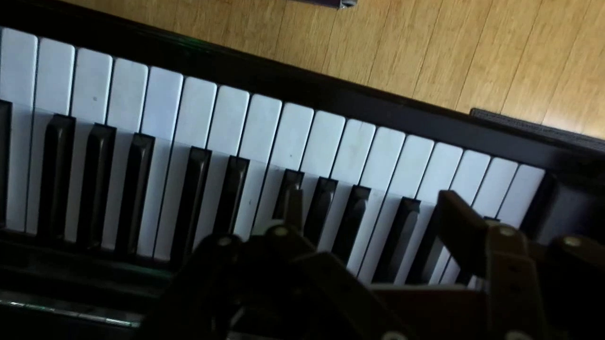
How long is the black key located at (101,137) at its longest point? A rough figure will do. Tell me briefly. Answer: I'd guess 9cm.
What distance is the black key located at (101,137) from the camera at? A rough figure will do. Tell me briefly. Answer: That's 24cm.
